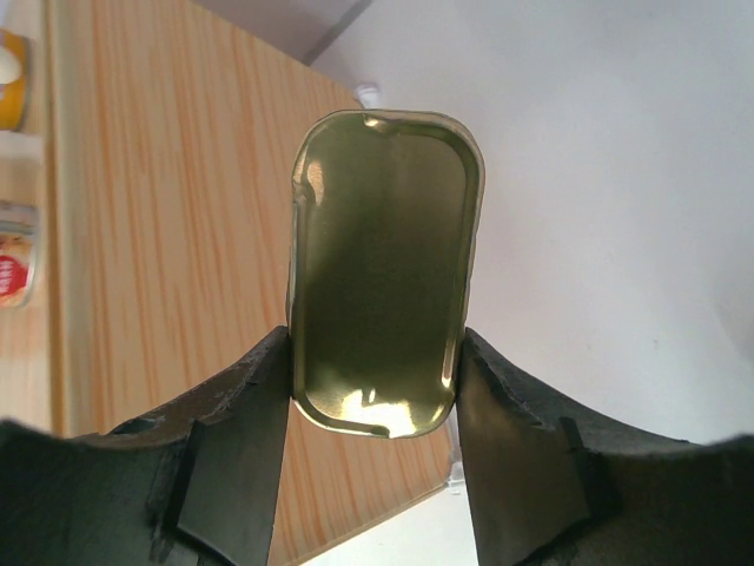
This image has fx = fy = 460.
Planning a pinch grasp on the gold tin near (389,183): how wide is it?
~0.048 metres
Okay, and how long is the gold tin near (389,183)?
~0.091 metres
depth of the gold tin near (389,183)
~0.117 metres
